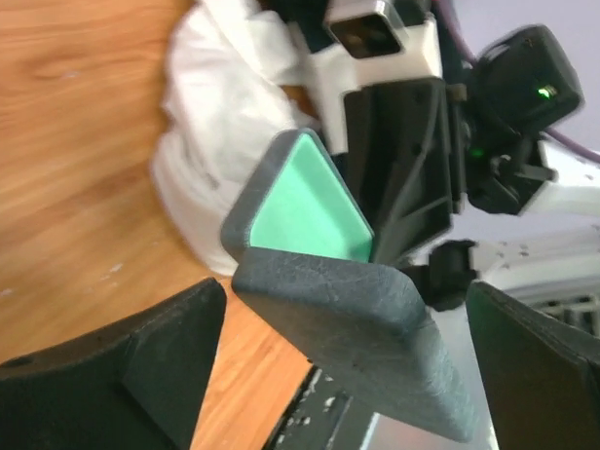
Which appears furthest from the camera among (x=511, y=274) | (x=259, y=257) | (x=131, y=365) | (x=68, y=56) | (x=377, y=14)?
(x=511, y=274)

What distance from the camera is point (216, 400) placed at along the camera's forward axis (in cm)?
37.0

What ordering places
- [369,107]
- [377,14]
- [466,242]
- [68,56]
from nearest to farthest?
[377,14] < [369,107] < [68,56] < [466,242]

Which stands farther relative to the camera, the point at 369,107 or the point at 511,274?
the point at 511,274

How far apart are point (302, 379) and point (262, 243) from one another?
0.331 meters

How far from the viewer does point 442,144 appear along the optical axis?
26.1cm

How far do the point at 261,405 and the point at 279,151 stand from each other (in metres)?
0.302

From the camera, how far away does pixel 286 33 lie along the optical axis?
528 millimetres

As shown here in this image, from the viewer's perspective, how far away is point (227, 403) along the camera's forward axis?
1.236ft

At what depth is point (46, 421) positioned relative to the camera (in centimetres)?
6.5

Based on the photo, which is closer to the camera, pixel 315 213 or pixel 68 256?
pixel 315 213

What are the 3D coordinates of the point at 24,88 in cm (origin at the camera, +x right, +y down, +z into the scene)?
(-18.9, -9.5, 31.2)

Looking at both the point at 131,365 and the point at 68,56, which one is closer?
the point at 131,365

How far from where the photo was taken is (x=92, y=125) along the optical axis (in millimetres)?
343

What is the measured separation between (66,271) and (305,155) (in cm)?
20.7

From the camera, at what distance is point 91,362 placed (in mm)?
76

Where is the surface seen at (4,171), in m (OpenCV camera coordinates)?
(-0.189, -0.034, 0.290)

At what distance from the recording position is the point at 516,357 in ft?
0.319

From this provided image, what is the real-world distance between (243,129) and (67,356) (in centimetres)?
38.0

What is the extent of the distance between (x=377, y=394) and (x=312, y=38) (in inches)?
16.84

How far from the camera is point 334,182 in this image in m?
0.207

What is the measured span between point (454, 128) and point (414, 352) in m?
0.185

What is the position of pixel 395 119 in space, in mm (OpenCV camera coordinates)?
(62, -68, 266)
